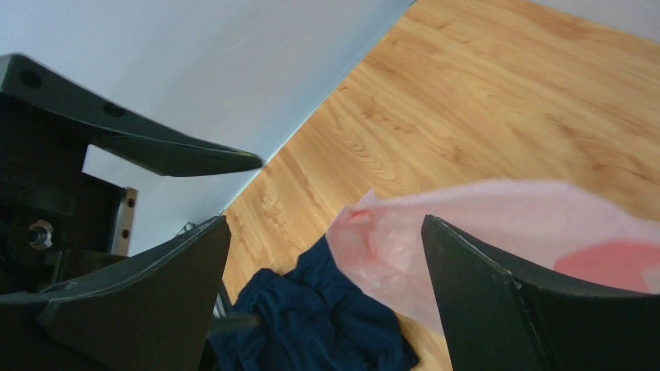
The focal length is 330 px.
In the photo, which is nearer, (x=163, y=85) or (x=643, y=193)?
(x=643, y=193)

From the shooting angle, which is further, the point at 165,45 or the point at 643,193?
the point at 165,45

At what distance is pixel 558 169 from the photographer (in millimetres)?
398

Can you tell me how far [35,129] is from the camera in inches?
6.07

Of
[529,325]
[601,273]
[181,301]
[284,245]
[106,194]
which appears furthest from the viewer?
[284,245]

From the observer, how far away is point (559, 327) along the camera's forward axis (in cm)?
6.1

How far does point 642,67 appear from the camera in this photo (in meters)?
0.385

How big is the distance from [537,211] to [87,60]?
656 mm

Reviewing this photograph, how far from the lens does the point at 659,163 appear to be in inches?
13.69

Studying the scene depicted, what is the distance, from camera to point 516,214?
0.405 meters

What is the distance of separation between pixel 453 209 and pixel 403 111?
0.630ft

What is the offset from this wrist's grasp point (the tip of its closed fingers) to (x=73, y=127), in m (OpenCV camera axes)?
(-0.122, -0.045, 0.010)

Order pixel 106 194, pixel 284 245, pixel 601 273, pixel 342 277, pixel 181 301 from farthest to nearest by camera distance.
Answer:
pixel 284 245
pixel 342 277
pixel 601 273
pixel 106 194
pixel 181 301

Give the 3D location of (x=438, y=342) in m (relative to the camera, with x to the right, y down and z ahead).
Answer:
(0.139, 0.195, 0.407)

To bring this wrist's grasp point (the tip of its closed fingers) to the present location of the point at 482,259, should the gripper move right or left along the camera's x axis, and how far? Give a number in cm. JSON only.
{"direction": "right", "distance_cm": 4.4}

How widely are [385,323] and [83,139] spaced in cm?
39.4

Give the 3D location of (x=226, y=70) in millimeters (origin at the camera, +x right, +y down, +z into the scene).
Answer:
(-176, -202, 586)

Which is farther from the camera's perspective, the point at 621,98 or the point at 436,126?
the point at 436,126

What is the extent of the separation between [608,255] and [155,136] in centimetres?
43.1

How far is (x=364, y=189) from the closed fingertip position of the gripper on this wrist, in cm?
39.8

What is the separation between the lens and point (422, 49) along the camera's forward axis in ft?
1.881

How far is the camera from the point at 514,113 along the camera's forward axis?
17.70 inches

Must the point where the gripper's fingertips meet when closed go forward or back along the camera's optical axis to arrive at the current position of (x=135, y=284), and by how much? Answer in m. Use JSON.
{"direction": "back", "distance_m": 0.072}

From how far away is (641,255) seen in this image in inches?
12.91

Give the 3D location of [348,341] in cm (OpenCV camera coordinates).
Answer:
(3.1, 21.9, 45.9)

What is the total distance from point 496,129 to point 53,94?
1.552ft

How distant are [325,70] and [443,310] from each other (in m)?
0.607
